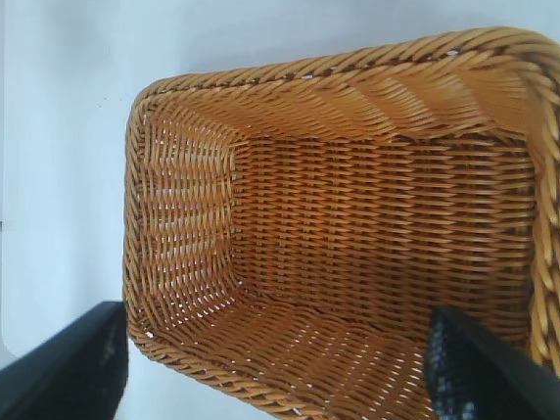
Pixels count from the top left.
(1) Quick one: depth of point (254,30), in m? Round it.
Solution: 0.37
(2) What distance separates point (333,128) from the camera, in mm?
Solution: 305
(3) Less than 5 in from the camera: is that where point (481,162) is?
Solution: no
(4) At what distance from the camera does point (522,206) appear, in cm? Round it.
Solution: 25
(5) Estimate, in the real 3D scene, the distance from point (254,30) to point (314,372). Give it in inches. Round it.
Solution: 10
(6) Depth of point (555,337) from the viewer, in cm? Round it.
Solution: 17
